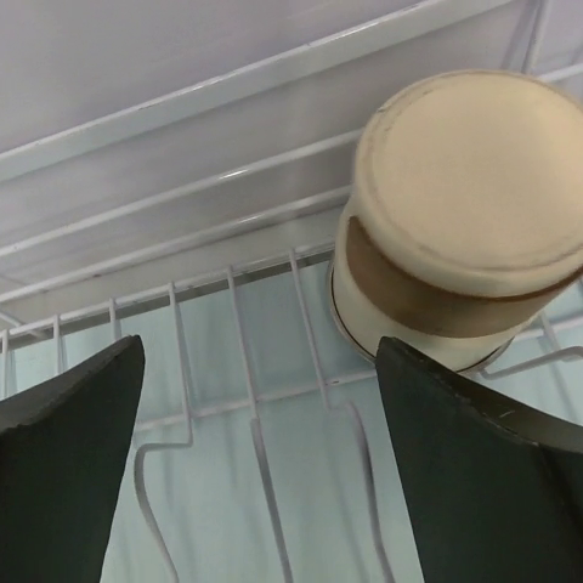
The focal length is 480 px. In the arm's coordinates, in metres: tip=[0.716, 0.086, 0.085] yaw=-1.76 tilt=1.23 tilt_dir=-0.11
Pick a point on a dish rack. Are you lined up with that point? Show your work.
Dish rack: at (261, 479)
Going straight down, the gripper lands at: (290, 374)
Gap right in the picture: about -0.012 m
Gap up in the picture: about -0.041 m
Picture right, in the arm's axes = (cos(yaw), sin(yaw)) = (cos(-1.76), sin(-1.76)) = (-0.188, -0.982)
Picture up, in the arm's axes = (-sin(yaw), cos(yaw)) = (0.982, -0.188)
Move = gap right * picture right + gap up * picture up = -0.012 * (-0.188, -0.982) + (-0.041) * (0.982, -0.188) = (-0.038, 0.019) m
Goal = tip + move = (0.716, 0.086) + (-0.038, 0.019) = (0.678, 0.105) m
Distance to move = sqrt((-0.038)^2 + 0.019^2) = 0.042 m
Lined up (within 0.02 m)? 0.042 >= 0.02, so no
